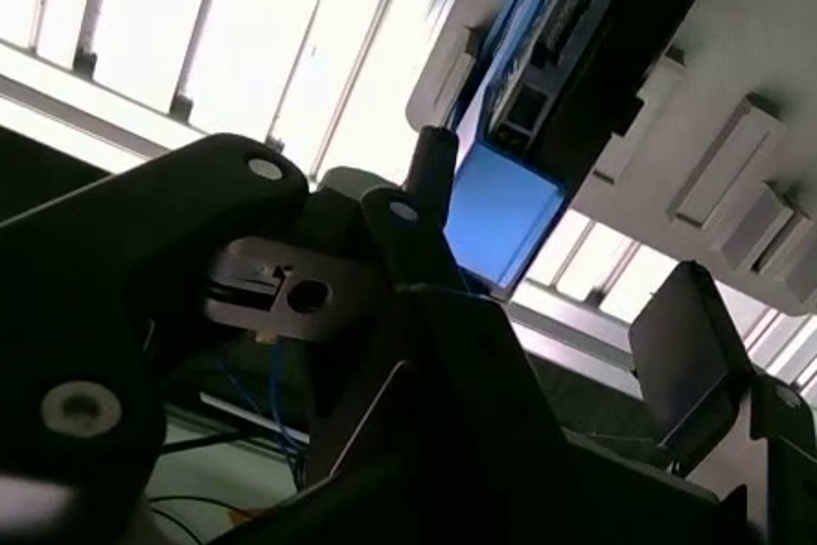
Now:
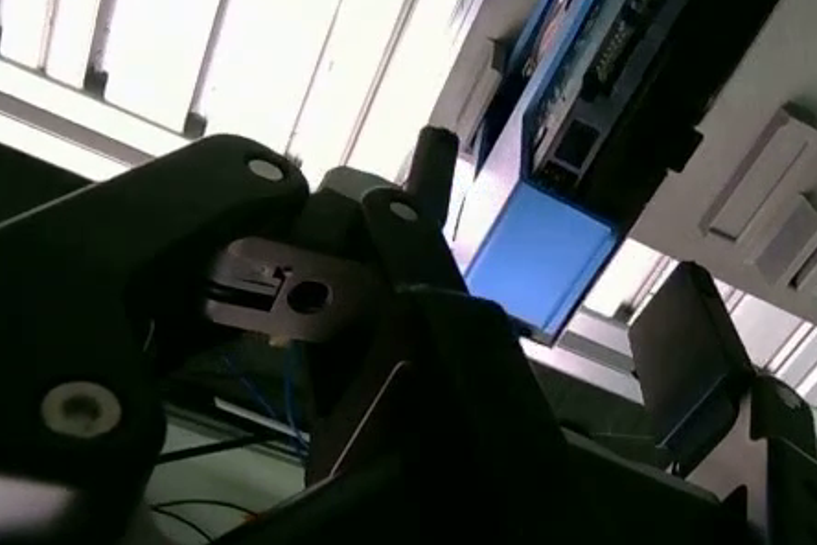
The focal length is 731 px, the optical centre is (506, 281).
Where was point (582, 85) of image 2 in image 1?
[532, 53]
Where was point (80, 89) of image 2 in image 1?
[69, 69]
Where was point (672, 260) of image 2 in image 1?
[643, 247]
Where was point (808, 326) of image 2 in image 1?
[774, 313]
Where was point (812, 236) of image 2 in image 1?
[773, 221]
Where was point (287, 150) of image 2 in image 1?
[270, 133]
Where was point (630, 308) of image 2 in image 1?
[601, 293]
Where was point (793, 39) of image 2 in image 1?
[756, 32]
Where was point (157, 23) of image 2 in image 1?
[145, 6]
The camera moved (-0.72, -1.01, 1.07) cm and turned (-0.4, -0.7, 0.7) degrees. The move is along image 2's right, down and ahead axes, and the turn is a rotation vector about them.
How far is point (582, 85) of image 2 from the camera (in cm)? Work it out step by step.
Match in image 1: (532, 53)
Lens distortion: small
Without the rotation = (532, 53) rotated by (0.4, 0.7, -0.7) degrees = (538, 47)
Parallax in x = 538 - 582 = -44 px
Pixels from centre = 538 - 506 = 32 px
Depth = (focal length · move right - pixels from centre · move ahead) / parallax = (731 · (-0.72) - 32 · 1.07) / (-44) = (-526.32 - 34.24) / (-44) = -560.56 / (-44) = 12.7 cm
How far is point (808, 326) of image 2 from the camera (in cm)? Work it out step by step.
Match in image 1: (774, 313)
Lens distortion: small
Without the rotation = (774, 313) rotated by (0.4, 0.7, -0.7) degrees = (784, 305)
Parallax in x = 784 - 808 = -24 px
Pixels from centre = 784 - 506 = 278 px
Depth = (focal length · move right - pixels from centre · move ahead) / parallax = (731 · (-0.72) - 278 · 1.07) / (-24) = (-526.32 - 297.46) / (-24) = -823.78 / (-24) = 34.3 cm
